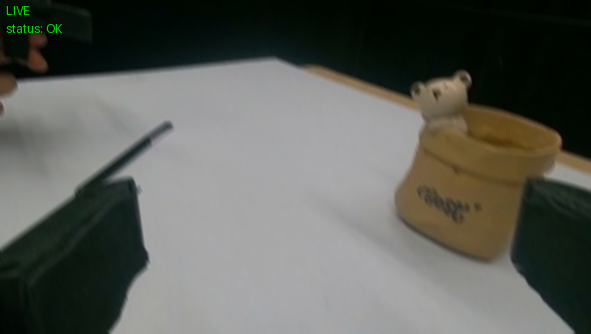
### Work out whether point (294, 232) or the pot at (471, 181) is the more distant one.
point (294, 232)

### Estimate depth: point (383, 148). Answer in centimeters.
38.8

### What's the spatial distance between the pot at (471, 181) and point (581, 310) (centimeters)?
15.5

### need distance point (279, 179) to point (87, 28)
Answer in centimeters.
21.3

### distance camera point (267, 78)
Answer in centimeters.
58.5

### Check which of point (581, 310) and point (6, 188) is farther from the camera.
point (6, 188)

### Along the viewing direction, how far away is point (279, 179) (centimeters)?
31.5

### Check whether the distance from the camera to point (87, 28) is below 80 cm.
Yes

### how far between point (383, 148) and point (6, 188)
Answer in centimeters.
32.5

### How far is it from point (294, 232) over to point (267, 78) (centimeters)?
37.8

